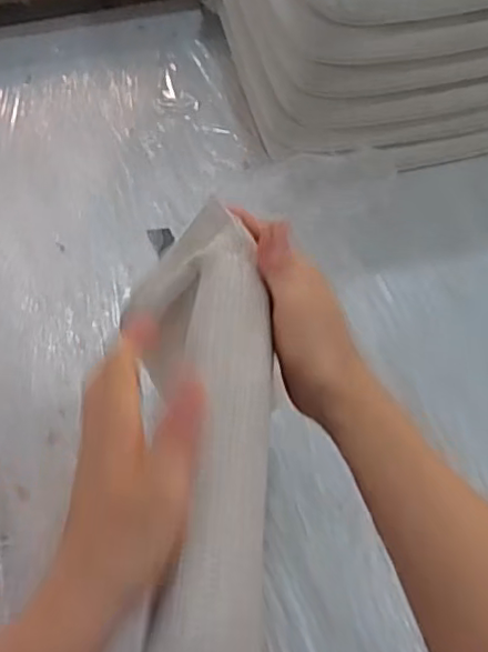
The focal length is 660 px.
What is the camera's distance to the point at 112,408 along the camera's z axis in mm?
404

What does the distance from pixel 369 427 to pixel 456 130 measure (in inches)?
25.71

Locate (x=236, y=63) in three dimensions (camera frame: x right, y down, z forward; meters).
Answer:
(-0.009, -0.426, 1.023)

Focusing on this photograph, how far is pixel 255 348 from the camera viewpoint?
44.1 centimetres

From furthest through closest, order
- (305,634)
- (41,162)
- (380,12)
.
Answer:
(41,162), (305,634), (380,12)

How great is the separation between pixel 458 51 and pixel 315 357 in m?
0.542

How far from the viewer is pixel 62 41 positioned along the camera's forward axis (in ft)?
3.545

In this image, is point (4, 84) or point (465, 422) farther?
point (4, 84)

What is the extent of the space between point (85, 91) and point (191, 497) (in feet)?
2.779

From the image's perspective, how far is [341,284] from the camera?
0.928 meters

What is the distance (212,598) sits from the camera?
36.7cm

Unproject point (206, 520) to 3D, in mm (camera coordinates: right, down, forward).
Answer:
(-22, 99, 381)

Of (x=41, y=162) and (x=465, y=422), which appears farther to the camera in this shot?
(x=41, y=162)

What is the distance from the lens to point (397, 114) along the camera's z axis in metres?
0.892

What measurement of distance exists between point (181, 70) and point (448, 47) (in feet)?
1.483

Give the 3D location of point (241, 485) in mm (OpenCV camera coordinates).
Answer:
(-4, 85, 396)

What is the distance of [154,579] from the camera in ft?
1.203

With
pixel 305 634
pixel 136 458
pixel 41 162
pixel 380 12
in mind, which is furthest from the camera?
pixel 41 162

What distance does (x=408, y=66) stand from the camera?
0.809 meters

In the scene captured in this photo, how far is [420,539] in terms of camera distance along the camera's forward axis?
16.87 inches

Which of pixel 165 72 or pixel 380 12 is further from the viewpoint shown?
pixel 165 72

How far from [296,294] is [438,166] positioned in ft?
2.203

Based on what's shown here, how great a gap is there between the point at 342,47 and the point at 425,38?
0.099 metres
